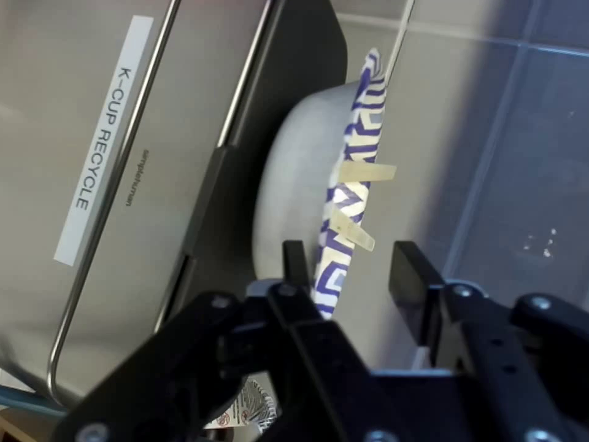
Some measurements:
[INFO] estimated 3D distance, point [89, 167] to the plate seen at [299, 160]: 9.8cm.
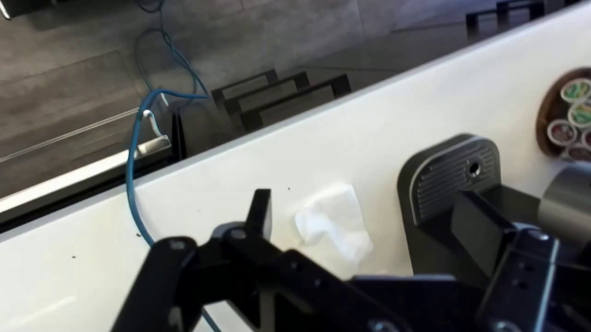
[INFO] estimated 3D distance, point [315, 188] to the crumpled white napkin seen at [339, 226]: 8.4cm.
